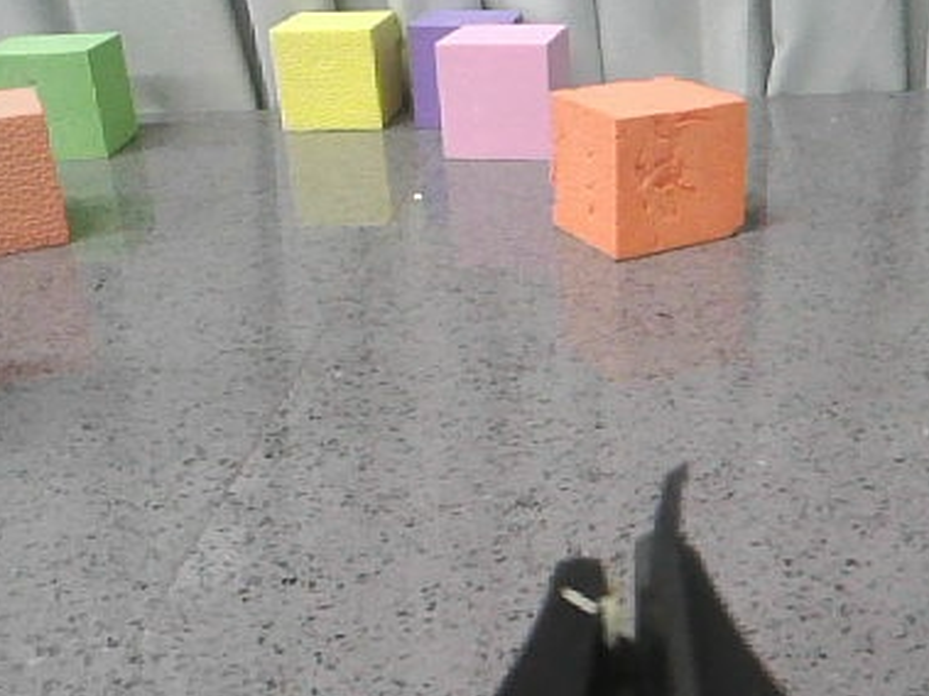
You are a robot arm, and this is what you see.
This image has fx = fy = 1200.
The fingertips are 0.097 meters off the work surface.
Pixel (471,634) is 0.000 meters above the work surface.
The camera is 0.172 meters above the work surface.
